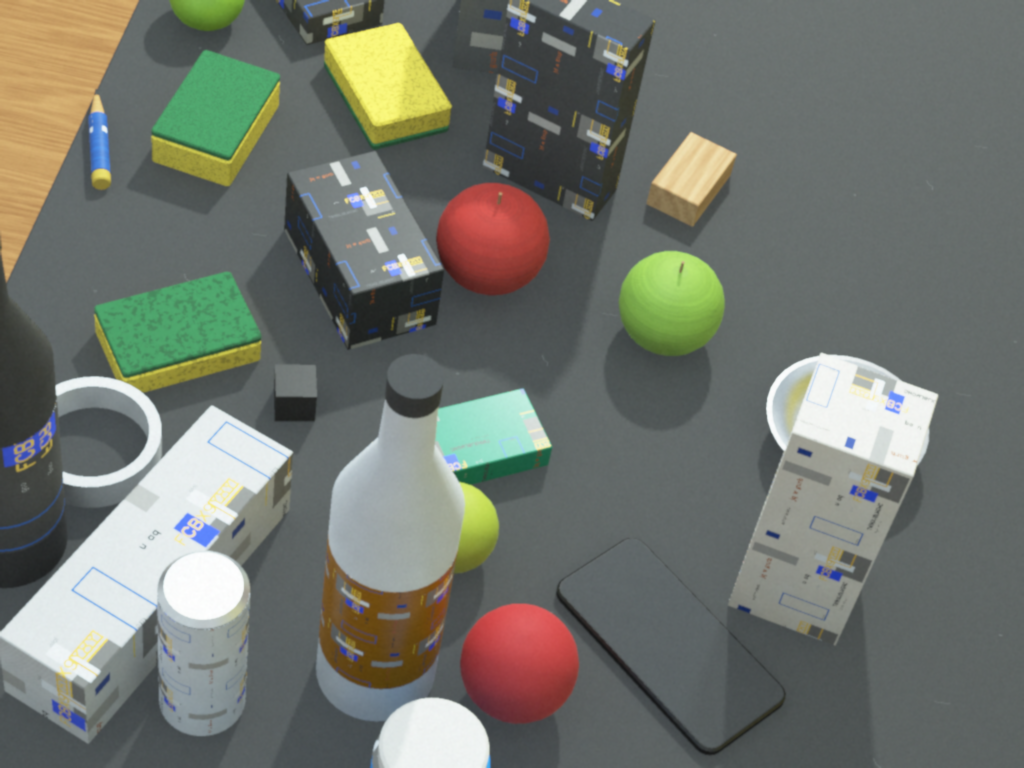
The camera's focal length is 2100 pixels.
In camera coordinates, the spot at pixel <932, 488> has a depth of 4.9 feet.
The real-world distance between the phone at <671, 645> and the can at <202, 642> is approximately 1.1 feet.
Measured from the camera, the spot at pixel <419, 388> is 3.6 feet away.
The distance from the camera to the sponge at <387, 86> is 5.3 feet.
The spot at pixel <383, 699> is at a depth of 4.2 feet.
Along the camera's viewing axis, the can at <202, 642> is 3.9 feet out.
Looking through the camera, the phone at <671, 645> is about 4.5 feet away.
